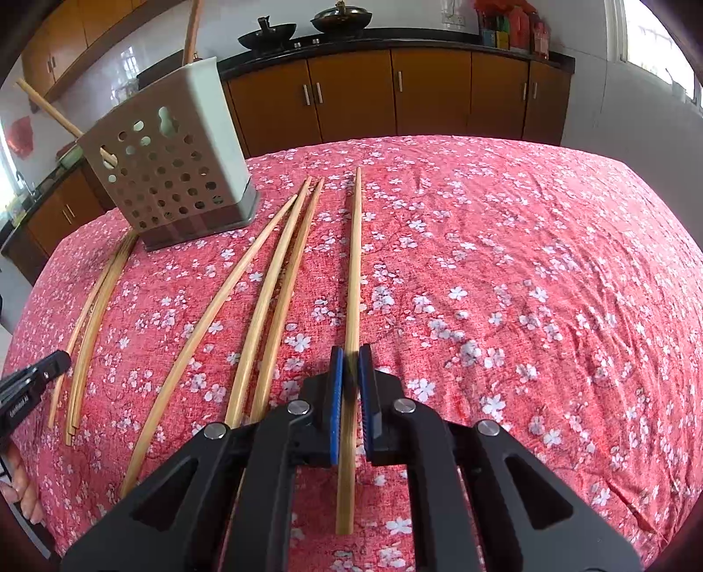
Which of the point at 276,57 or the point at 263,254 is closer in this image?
the point at 263,254

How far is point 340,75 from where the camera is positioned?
93.9 centimetres

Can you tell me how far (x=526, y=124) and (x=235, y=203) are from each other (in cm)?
168.7

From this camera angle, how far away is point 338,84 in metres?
0.98

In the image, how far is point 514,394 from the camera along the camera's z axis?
105 millimetres

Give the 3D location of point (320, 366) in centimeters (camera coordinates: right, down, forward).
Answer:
(-1.5, 3.9, 12.9)

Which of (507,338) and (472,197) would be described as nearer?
(507,338)

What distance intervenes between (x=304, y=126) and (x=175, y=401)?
130.5 centimetres

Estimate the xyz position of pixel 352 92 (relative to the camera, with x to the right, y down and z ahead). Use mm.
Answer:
(5, -883, 1015)

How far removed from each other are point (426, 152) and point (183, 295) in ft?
0.90

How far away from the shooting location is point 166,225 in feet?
0.65

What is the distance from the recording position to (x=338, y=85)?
97.9cm

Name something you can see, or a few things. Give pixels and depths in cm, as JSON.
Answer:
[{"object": "loose chopsticks", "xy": [264, 296], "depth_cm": 15.4}]

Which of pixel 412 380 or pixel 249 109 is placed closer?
pixel 412 380

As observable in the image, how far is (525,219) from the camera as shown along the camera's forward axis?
184 millimetres

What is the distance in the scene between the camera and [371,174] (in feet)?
0.79

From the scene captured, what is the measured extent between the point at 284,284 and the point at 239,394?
0.227 feet

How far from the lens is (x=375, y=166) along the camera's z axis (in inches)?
9.93
